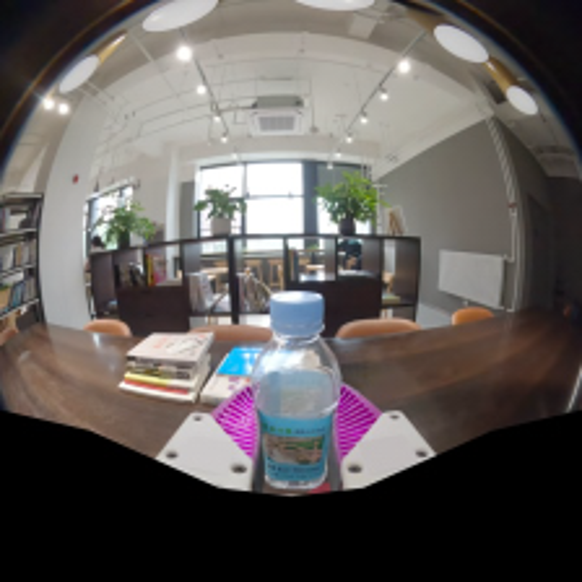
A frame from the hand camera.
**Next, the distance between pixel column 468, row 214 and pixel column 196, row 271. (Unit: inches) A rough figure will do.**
140 in

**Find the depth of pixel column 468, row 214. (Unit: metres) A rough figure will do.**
2.39 m

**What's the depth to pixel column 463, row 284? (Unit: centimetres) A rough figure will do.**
263 cm

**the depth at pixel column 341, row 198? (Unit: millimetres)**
1635 mm

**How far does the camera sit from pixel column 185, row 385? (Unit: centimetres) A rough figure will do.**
47 cm

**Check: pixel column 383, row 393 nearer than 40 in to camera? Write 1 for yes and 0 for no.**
1

